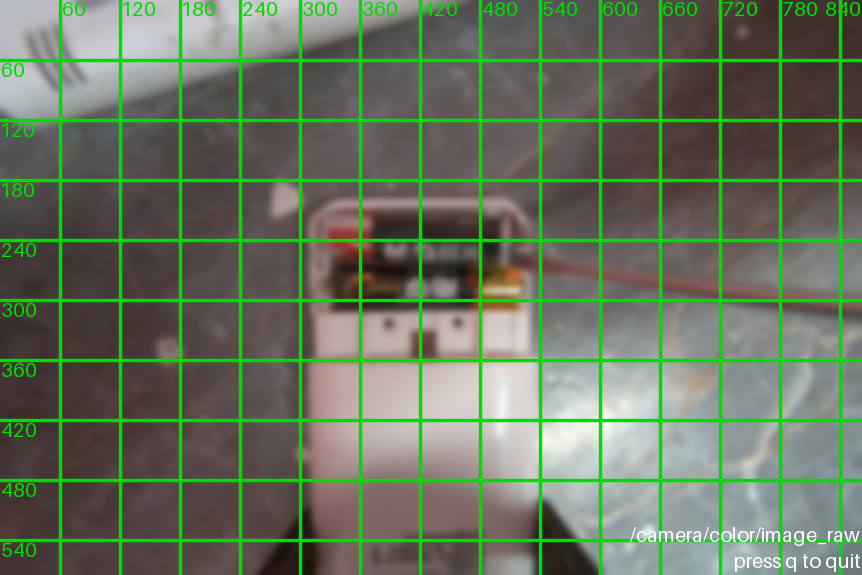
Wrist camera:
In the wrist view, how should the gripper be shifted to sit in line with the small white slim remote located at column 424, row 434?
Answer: 0.1 cm to the right and 3.1 cm up.
